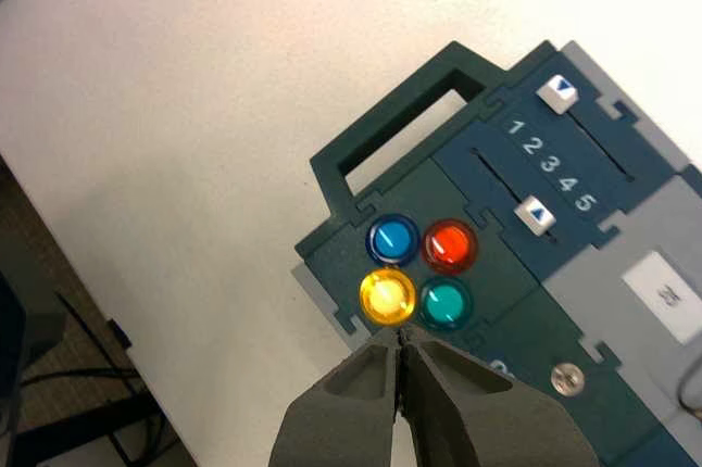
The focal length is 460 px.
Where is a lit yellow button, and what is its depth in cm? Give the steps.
Pixel: (387, 297)
Endpoints: (359, 297), (416, 297)
Size in pixels = 416 − 359 = 57 px
Real size ≈ 3.4 cm
Depth = focal length × real size ÷ size in pixels = 460 × 3.4 ÷ 57 = 27.4 cm
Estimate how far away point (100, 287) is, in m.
0.396
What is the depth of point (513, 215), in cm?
27.2
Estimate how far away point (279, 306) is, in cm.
37.4
